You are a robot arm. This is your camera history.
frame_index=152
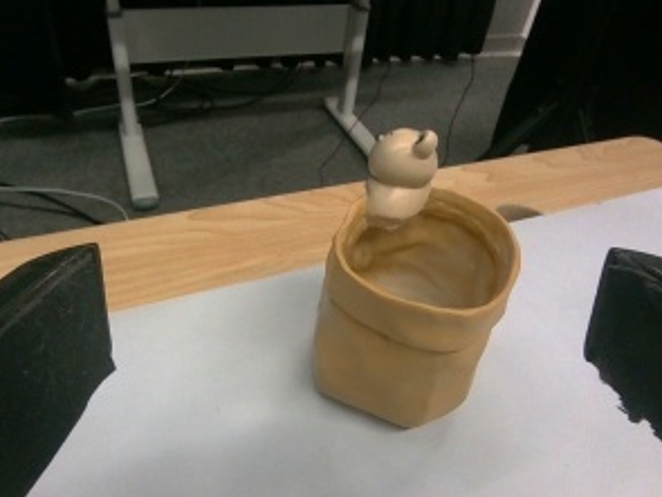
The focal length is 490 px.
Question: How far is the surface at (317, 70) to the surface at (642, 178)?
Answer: approx 1.89 m

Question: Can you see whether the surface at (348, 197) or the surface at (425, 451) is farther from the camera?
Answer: I'd go with the surface at (348, 197).

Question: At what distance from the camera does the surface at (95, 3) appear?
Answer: 1.48 m from the camera.

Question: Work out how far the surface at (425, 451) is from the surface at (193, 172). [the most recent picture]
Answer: Estimated: 1.38 m.

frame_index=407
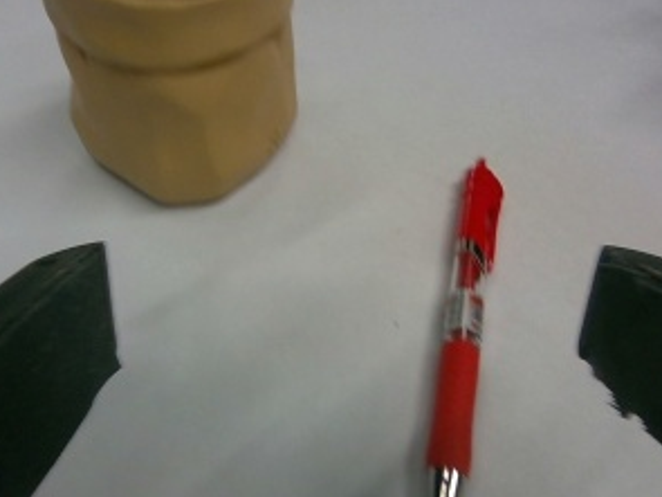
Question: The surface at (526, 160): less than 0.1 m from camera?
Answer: no

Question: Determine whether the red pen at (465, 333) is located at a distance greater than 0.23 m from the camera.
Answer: no

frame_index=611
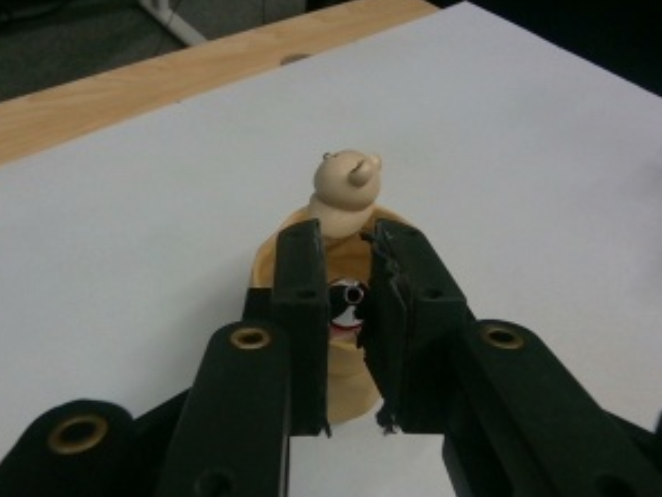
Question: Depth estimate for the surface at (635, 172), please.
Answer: It's roughly 0.41 m from the lens.

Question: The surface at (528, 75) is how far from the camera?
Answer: Close to 0.49 m.

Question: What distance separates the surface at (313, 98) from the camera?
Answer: Roughly 0.41 m.

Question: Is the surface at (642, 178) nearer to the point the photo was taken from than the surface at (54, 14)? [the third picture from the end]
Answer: yes

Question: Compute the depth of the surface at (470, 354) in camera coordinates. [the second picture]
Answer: Estimated at 0.15 m.

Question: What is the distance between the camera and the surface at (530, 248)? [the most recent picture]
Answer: Its depth is about 0.33 m.

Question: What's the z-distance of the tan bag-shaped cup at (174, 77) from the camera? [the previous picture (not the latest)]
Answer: Around 0.14 m.

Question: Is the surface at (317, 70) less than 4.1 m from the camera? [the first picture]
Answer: yes

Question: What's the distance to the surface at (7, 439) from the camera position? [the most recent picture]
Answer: Depth: 0.20 m.

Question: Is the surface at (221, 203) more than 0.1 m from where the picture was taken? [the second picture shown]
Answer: yes

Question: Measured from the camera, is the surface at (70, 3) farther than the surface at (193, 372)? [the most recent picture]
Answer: yes

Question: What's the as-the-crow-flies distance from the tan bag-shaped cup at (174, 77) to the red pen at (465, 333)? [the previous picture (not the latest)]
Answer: approx 0.12 m

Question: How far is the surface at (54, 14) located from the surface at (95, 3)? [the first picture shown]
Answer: 0.13 m

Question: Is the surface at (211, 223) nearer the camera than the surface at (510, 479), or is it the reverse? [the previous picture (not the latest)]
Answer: The surface at (510, 479) is closer.

